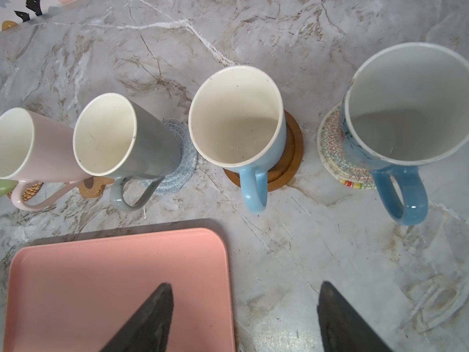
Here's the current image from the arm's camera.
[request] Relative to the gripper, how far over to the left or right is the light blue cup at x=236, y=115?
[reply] 0.7cm to the left
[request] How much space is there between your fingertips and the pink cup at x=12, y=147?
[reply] 36.0cm
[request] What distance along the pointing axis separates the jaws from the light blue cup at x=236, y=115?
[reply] 18.1cm
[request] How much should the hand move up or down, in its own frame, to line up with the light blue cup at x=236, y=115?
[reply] 3.1cm up
